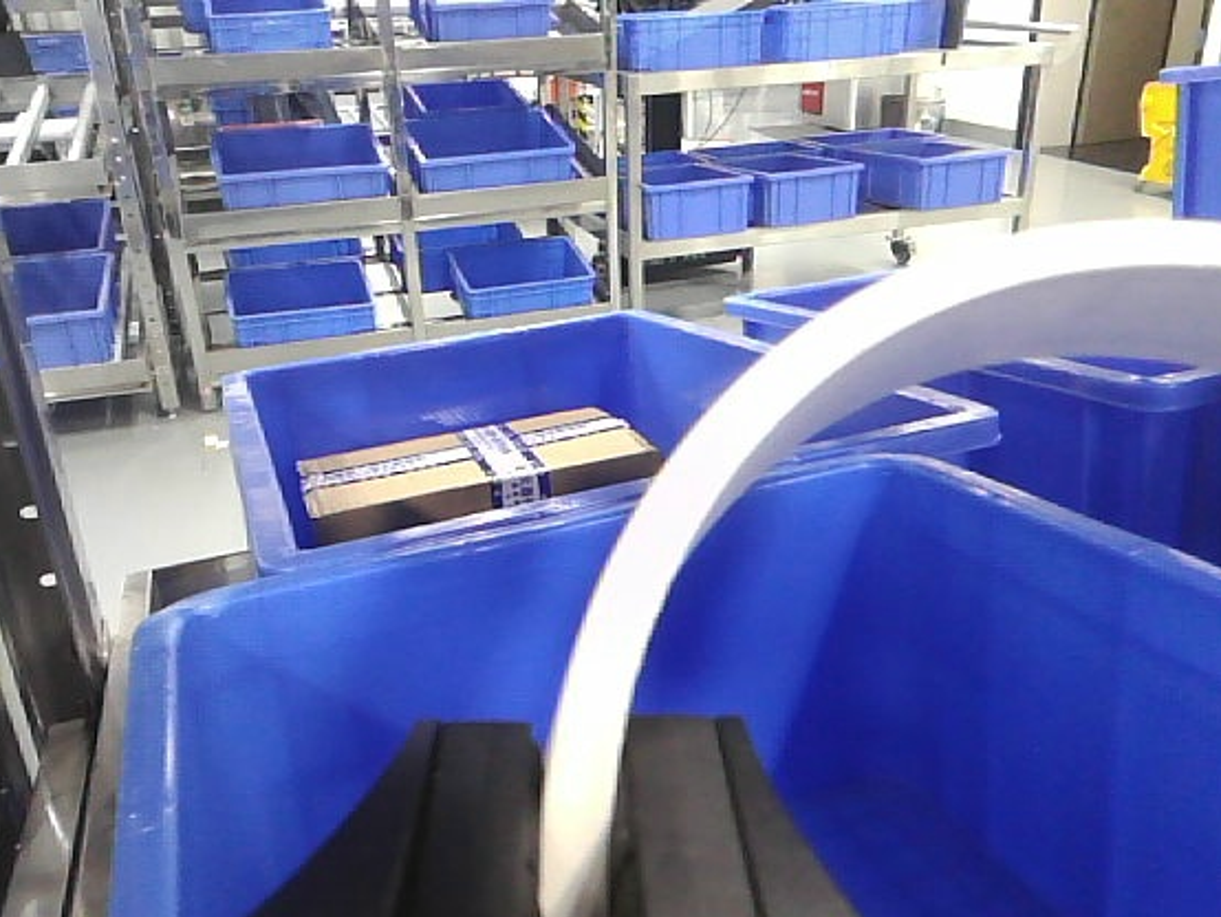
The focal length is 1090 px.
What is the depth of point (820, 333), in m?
0.113
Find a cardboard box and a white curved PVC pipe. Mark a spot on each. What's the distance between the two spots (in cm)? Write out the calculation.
Cardboard box: at (446, 475), depth ≈ 74.8 cm
White curved PVC pipe: at (1191, 292), depth ≈ 11.8 cm
Difference in the image plane ≈ 13.8 cm
Depth difference = 74.8 - 11.8 = 63.0 cm
Distance = √(difference in the image plane² + depth difference²) = √(13.8² + 63.0²) = 64.5 cm
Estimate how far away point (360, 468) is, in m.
0.784
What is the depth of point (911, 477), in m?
0.447
